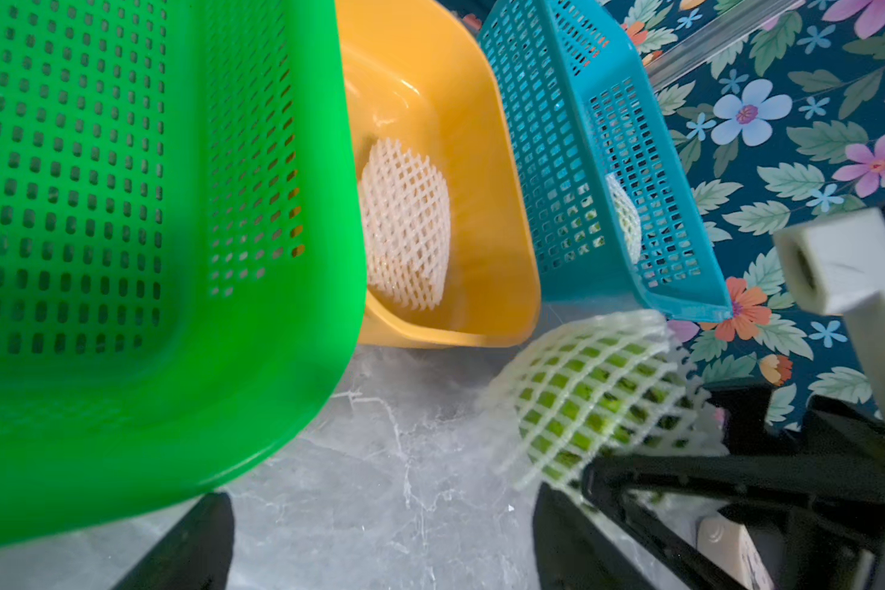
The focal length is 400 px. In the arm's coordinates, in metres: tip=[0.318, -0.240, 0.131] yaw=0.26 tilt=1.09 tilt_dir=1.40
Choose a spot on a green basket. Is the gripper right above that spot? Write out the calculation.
Green basket: at (100, 278)
Spot straight below the gripper: (228, 507)
Offset right in the picture: about -0.069 m
Offset up in the picture: about 0.082 m
Picture right, in the arm's axes = (cos(yaw), sin(yaw)) = (cos(0.26), sin(0.26)) = (0.966, 0.257)
Picture up, in the arm's axes = (-sin(yaw), cos(yaw)) = (-0.257, 0.966)
Move = offset right * picture right + offset up * picture up = -0.069 * (0.966, 0.257) + 0.082 * (-0.257, 0.966) = (-0.088, 0.061) m
Goal = tip + move = (0.318, -0.240) + (-0.088, 0.061) = (0.230, -0.179) m
Distance to move = sqrt((-0.088)^2 + 0.061^2) = 0.107 m
Lined up (within 0.02 m)? 0.107 >= 0.02, so no
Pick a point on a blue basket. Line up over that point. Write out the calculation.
Blue basket: at (586, 125)
Spot straight below the gripper: (228, 507)
Offset right in the picture: about 0.193 m
Offset up in the picture: about 0.243 m
Picture right, in the arm's axes = (cos(yaw), sin(yaw)) = (cos(0.26), sin(0.26)) = (0.966, 0.257)
Picture up, in the arm's axes = (-sin(yaw), cos(yaw)) = (-0.257, 0.966)
Move = offset right * picture right + offset up * picture up = 0.193 * (0.966, 0.257) + 0.243 * (-0.257, 0.966) = (0.124, 0.284) m
Goal = tip + move = (0.318, -0.240) + (0.124, 0.284) = (0.442, 0.044) m
Distance to move = sqrt(0.124^2 + 0.284^2) = 0.310 m
Already lined up (within 0.02 m)? 0.310 >= 0.02, so no
